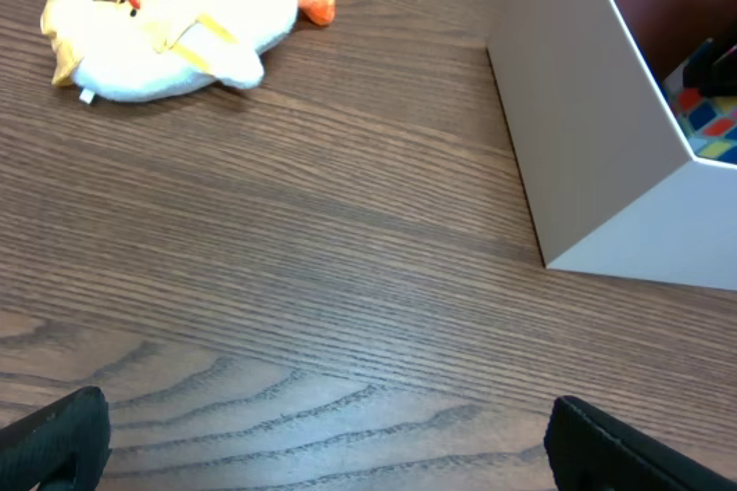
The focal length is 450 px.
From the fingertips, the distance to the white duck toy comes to 19.7 centimetres.
